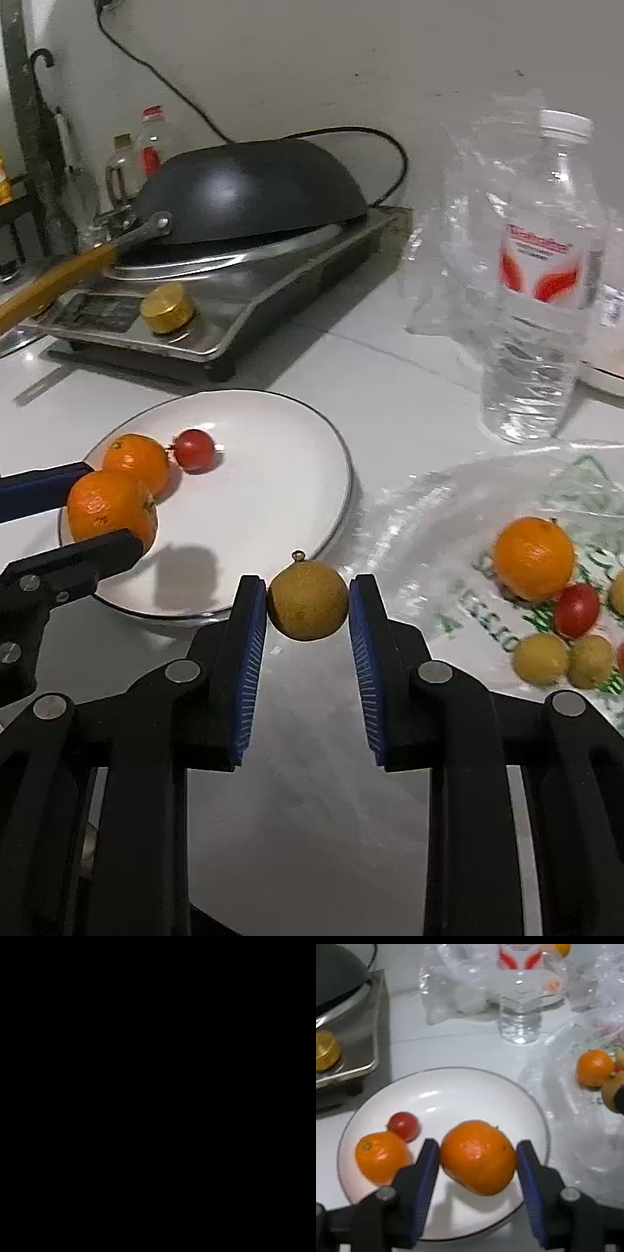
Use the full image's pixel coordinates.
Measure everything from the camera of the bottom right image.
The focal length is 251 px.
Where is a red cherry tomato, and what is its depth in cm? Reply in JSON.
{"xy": [404, 1126], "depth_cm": 21.2}
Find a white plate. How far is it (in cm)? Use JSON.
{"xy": [445, 1082], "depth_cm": 26.0}
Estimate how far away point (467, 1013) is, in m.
0.45
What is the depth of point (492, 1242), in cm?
15.3
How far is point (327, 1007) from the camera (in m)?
0.32
